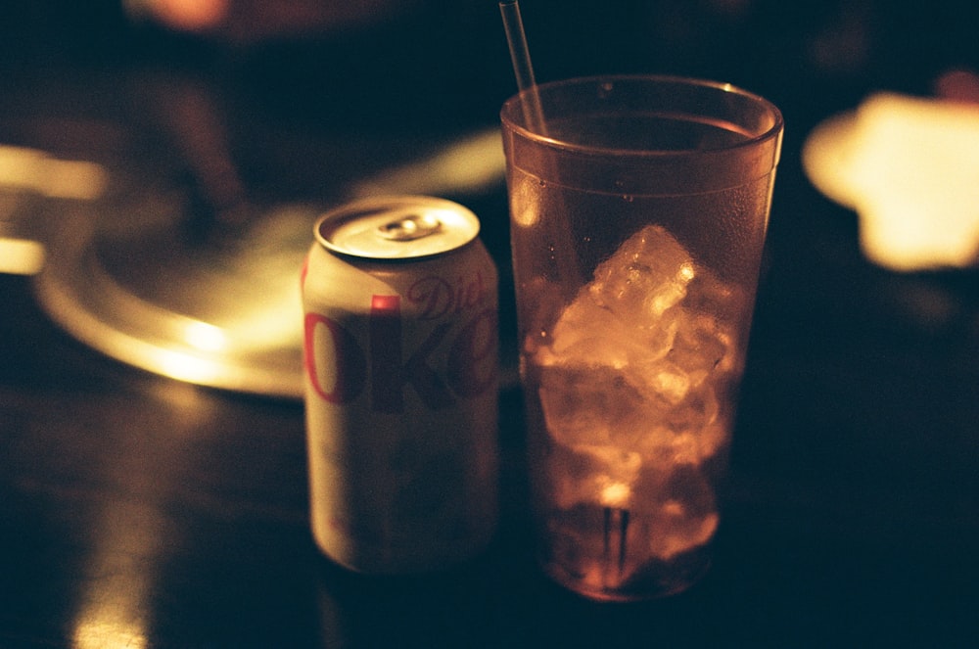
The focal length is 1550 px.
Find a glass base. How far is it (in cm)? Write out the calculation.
Pixel: (634, 582)
Endpoints: (548, 577), (709, 569)
Apparent size = sqrt((709 - 548)**2 + (577 - 569)**2) = 161 px
Real size ~ 5.5 cm
Distance from the camera = focal length * real size / apparent size = 1550 * 5.5 / 161 = 53.0 cm
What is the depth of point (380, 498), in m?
0.517
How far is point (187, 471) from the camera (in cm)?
58.9
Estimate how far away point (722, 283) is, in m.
0.495
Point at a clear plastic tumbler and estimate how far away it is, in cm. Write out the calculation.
Pixel: (634, 315)
Endpoints: (619, 597), (646, 76)
Apparent size = sqrt((646 - 619)**2 + (597 - 76)**2) = 522 px
Real size ~ 17.0 cm
Distance from the camera = focal length * real size / apparent size = 1550 * 17.0 / 522 = 50.5 cm
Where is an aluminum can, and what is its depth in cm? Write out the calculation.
Pixel: (401, 384)
Endpoints: (398, 196), (404, 572)
Apparent size = sqrt((404 - 398)**2 + (572 - 196)**2) = 376 px
Real size ~ 12.5 cm
Distance from the camera = focal length * real size / apparent size = 1550 * 12.5 / 376 = 51.5 cm
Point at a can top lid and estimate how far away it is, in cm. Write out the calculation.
Pixel: (397, 227)
Endpoints: (315, 231), (478, 225)
Apparent size = sqrt((478 - 315)**2 + (231 - 225)**2) = 163 px
Real size ~ 5.5 cm
Distance from the camera = focal length * real size / apparent size = 1550 * 5.5 / 163 = 52.3 cm
